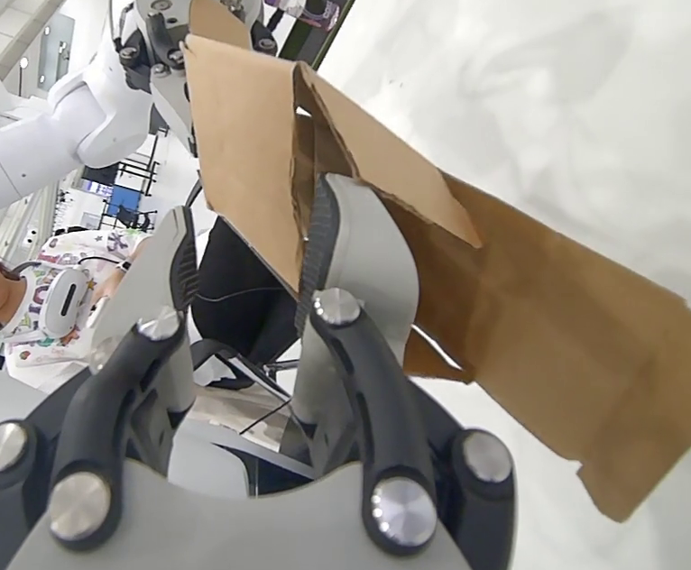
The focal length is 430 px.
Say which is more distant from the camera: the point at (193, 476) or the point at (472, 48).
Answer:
point at (193, 476)
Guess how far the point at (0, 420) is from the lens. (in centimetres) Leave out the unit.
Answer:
38.0
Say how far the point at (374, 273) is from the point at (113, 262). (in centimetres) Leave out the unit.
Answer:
97.6
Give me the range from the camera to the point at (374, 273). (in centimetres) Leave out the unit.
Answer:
9.4
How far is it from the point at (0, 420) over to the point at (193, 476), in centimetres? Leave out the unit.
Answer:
23.3
